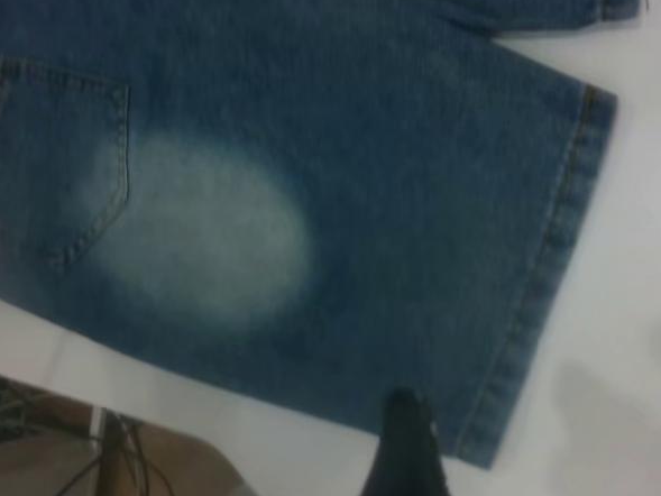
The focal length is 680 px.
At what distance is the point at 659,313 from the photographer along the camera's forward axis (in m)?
0.305

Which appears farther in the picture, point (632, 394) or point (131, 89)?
point (131, 89)

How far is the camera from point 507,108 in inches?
13.20

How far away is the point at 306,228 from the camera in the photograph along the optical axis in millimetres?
367

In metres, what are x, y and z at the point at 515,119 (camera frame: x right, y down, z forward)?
(0.089, -0.062, 0.333)

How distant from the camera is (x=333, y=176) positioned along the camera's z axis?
0.365 metres

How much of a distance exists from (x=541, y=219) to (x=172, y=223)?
0.672 feet

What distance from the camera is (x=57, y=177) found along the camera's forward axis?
424 millimetres

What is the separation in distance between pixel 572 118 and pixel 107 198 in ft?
0.868

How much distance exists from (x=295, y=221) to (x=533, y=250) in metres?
0.124

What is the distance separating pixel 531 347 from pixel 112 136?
26.9 centimetres

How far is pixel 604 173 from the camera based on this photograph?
1.044 ft

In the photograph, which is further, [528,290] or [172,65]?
[172,65]

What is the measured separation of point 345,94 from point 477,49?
0.071m

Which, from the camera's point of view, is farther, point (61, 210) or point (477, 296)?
point (61, 210)

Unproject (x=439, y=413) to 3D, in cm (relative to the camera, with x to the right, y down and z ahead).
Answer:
(5.3, 8.0, 33.2)

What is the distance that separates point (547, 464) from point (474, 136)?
158 millimetres

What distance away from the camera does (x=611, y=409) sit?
0.307 meters

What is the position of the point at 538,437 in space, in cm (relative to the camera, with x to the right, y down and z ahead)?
(9.5, 8.7, 31.7)

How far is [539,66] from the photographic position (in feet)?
1.089

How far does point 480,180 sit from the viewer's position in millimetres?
337
